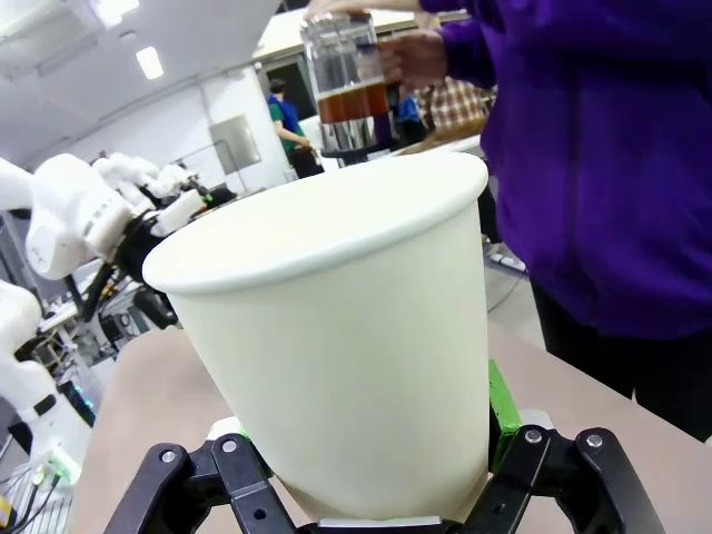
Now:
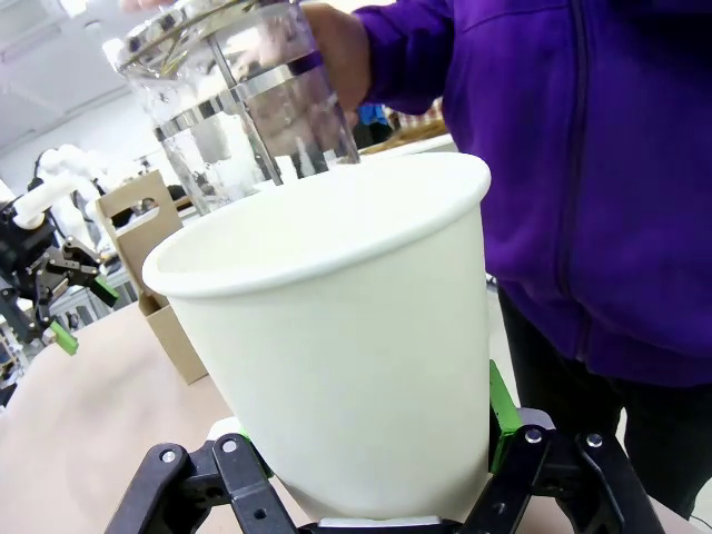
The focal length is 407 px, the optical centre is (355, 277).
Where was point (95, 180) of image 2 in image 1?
[144, 186]
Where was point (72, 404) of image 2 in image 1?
[184, 382]
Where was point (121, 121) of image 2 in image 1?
[156, 126]
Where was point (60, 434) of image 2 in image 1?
[179, 406]
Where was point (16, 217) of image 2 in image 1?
[155, 228]
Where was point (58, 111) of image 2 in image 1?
[93, 118]
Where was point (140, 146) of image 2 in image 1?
[176, 149]
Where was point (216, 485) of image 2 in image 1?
on the gripper
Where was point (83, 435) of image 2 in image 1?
[206, 403]
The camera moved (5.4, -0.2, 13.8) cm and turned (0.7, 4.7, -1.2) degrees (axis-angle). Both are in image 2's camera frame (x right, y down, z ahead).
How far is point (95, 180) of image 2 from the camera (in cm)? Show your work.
In image 1: (144, 186)
Lens distortion: too large to triangulate
Depth: about 200.0 cm
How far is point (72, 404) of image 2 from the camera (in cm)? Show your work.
In image 1: (184, 382)
Lens distortion: too large to triangulate
Depth: about 43.2 cm
